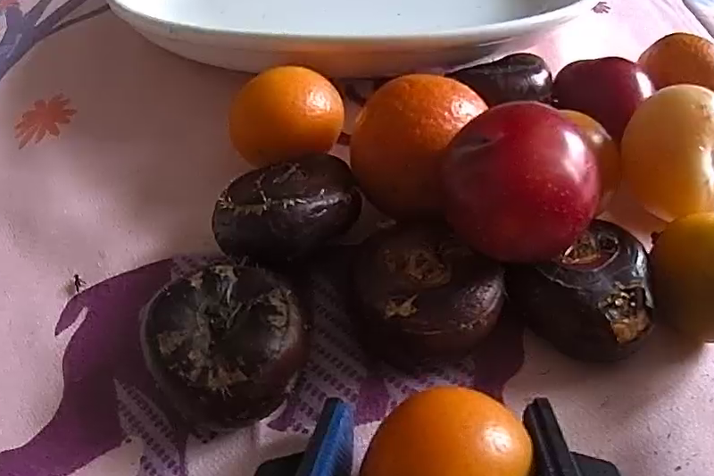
1. Panning which way, right or left, would bring the red plum through the centre of the view before it exits?
Right.
2. If the robot shifts sideways to the camera's right, does it go away from or toward the red plum?
Toward.
